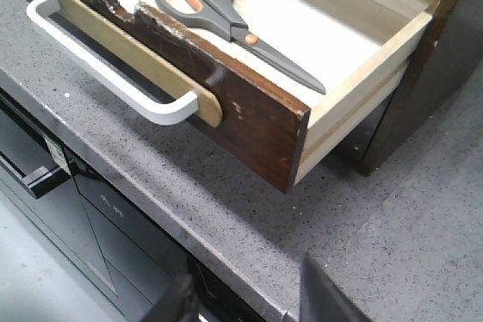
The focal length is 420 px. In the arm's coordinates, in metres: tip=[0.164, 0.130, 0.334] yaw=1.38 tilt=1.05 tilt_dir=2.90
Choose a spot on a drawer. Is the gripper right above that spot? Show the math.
Drawer: pixel (354, 38)
Where the gripper would land: below the picture
Offset right in the picture ≈ 0.099 m
Offset up in the picture ≈ 0.283 m
Picture right, in the arm's axes = (cos(yaw), sin(yaw)) = (cos(1.38), sin(1.38)) = (0.190, 0.982)
Picture up, in the arm's axes = (-sin(yaw), cos(yaw)) = (-0.982, 0.190)
Move = offset right · picture right + offset up · picture up = 0.099 · (0.190, 0.982) + 0.283 · (-0.982, 0.190) = (-0.259, 0.151) m
Goal = tip + move = (0.164, 0.130) + (-0.259, 0.151) = (-0.095, 0.281) m
Length of the move = √((-0.259)² + 0.151²) = 0.300 m
Lined up (within 0.02 m)? 0.300 ≥ 0.02, so no
